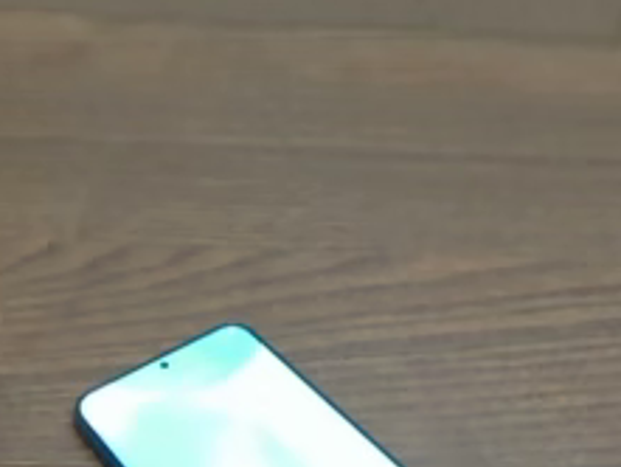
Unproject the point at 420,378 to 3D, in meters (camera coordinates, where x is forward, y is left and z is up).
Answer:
(0.353, -0.040, -0.053)

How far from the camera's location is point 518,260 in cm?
42.3

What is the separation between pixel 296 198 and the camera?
1.456 feet

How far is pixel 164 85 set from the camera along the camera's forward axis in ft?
1.713

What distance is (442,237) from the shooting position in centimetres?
42.9

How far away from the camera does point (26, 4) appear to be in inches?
23.16

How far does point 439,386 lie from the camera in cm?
35.2

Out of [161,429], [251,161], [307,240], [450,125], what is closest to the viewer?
[161,429]

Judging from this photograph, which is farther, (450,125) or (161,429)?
(450,125)

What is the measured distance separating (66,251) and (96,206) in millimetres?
37

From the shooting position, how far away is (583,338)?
0.383 m

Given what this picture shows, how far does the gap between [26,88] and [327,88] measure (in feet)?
0.573

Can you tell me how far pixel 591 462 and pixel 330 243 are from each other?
5.63 inches

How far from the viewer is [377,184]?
0.461 metres

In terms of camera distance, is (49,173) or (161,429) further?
(49,173)

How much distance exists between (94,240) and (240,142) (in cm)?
11.3

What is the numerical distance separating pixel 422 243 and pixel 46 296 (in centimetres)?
17.0

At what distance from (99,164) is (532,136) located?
0.784ft

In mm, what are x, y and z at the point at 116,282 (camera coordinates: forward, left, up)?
(377, 81, -20)

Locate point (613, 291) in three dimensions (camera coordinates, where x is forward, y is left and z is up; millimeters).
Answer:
(412, -130, -24)

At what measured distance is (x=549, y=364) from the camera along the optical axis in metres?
0.370

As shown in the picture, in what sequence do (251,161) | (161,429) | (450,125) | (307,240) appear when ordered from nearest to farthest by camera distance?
(161,429) → (307,240) → (251,161) → (450,125)

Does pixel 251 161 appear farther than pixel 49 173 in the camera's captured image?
Yes
